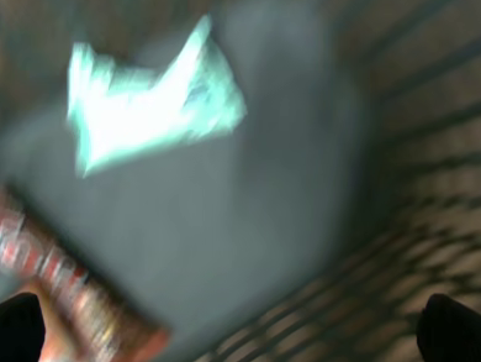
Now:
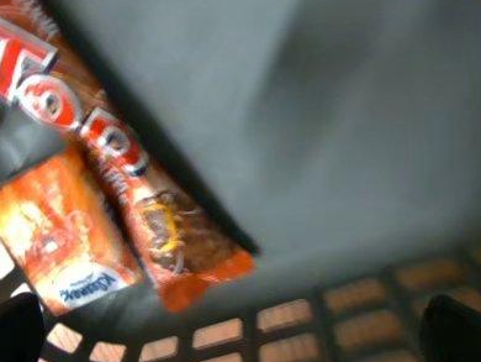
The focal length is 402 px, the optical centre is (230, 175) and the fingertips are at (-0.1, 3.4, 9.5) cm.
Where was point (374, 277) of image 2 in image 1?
[245, 328]
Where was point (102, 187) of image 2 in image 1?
[56, 307]
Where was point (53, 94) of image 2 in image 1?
[24, 242]
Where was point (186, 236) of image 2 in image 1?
[120, 323]
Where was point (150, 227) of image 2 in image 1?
[93, 323]
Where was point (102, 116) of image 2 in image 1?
[57, 252]
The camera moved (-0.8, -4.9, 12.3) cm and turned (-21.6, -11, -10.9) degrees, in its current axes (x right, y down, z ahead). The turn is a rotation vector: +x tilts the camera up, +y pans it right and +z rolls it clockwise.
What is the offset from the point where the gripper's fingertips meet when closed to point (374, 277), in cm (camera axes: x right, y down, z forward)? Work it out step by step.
In image 1: (245, 328)
Lens distortion: small
With the camera's turn undone = (245, 328) rotated by (21.6, 11, 10.9) degrees = (306, 179)
Shift in y = 179 − 277 = -98 px
Pixels from centre = 179 − 175 = 4 px
Depth = (focal length × move down − pixels from centre × move ahead) ÷ shift = (402 × (-4.9) − 4 × 12.3) ÷ (-98) = (-1969.8 − 49.2) ÷ (-98) = -2019 ÷ (-98) = 20.6 cm
Right of the camera = (x − centre x) × depth ÷ focal length = (374 − 230) × 20.6 ÷ 402 = 7.4 cm
Down from the camera = (y − centre y) × depth ÷ focal length = (277 − 175) × 20.6 ÷ 402 = 5.2 cm
From the fingertips = (right, down, depth) − fingertips = (7.4, 5.2, 20.6) − (-0.1, 3.4, 9.5) = (7.5, 1.8, 11.1) cm
Between the fingers? no
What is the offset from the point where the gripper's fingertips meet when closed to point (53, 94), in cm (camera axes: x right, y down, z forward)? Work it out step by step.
In image 1: (24, 242)
Lens distortion: small
With the camera's turn undone = (24, 242) rotated by (21.6, 11, 10.9) degrees = (116, 58)
Shift in x = 116 − 53 = 63 px
Pixels from centre = 116 − 230 = -114 px
Depth = (focal length × move right − pixels from centre × move ahead) ÷ shift = (402 × (-0.8) − (-114) × 12.3) ÷ 63 = (-321.6 − (-1402.2)) ÷ 63 = 1080.6 ÷ 63 = 17.2 cm
Right of the camera = (x − centre x) × depth ÷ focal length = (53 − 230) × 17.2 ÷ 402 = -7.6 cm
Down from the camera = (y − centre y) × depth ÷ focal length = (94 − 175) × 17.2 ÷ 402 = -3.5 cm
From the fingertips = (right, down, depth) − fingertips = (-7.6, -3.5, 17.2) − (-0.1, 3.4, 9.5) = (-7.5, -6.9, 7.7) cm
Between the fingers? no
